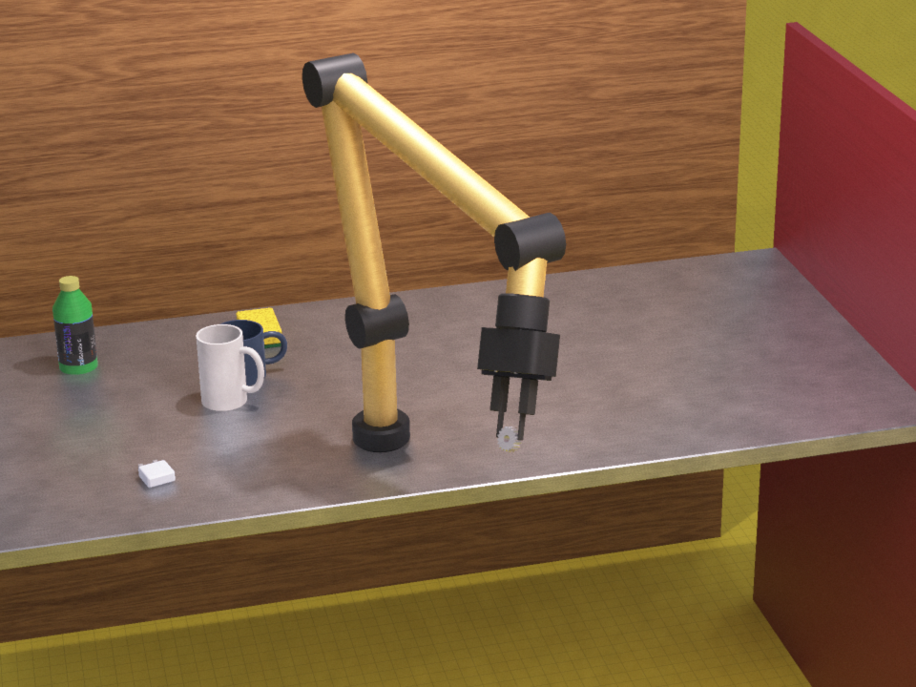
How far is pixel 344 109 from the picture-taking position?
9.040ft

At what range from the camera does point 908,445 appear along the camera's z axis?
3.10 m

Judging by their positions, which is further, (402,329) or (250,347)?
(250,347)

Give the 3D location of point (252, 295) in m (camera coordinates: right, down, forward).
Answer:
(-0.371, -0.087, 3.614)

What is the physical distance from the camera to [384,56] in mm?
3479

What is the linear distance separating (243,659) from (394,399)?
1027 millimetres

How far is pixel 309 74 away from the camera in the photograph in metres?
2.77

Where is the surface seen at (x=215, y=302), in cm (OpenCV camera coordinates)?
(-43.7, -7.3, 360.3)

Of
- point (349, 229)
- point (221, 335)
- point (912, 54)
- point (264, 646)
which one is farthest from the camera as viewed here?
point (912, 54)

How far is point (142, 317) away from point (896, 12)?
4.44m

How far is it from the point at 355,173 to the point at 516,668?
49.62 inches

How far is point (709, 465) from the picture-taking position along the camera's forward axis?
2900 mm

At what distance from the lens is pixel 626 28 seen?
3564mm

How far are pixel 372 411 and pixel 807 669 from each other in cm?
117.4

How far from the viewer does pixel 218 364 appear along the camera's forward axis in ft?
9.84

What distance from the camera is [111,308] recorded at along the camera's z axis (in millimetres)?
3560

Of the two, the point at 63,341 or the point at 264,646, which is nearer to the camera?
the point at 63,341

